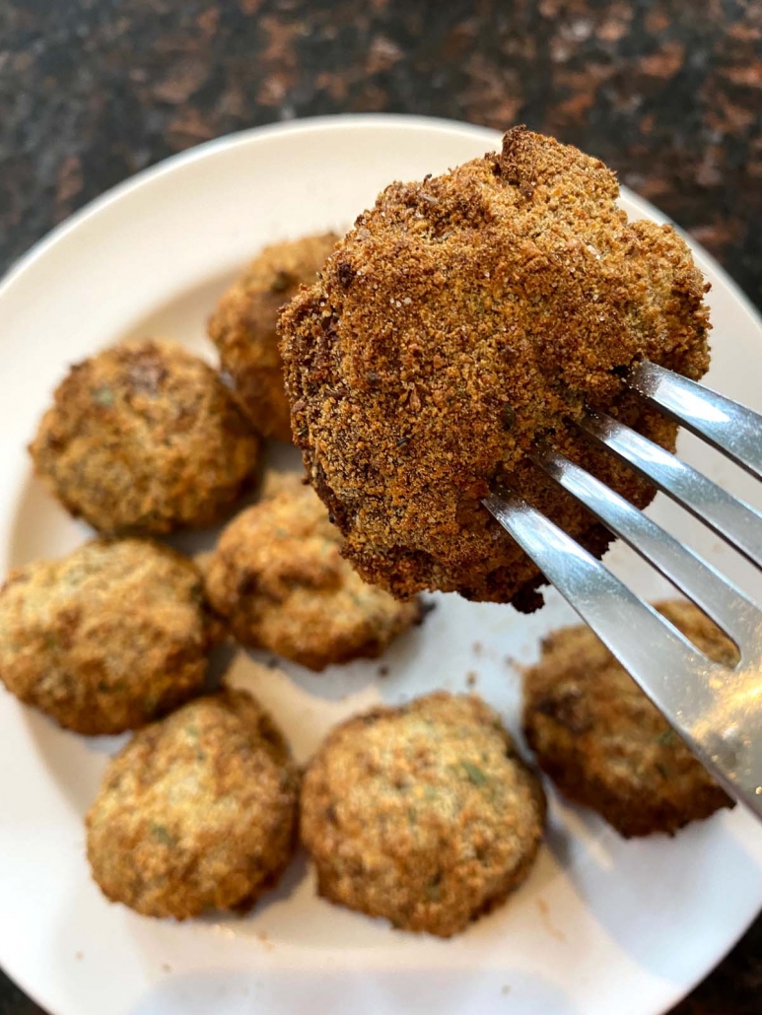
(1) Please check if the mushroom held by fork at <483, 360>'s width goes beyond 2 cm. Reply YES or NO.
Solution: YES
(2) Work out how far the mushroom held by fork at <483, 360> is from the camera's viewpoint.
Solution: From where the picture was taken, the mushroom held by fork at <483, 360> is about 11.9 cm away.
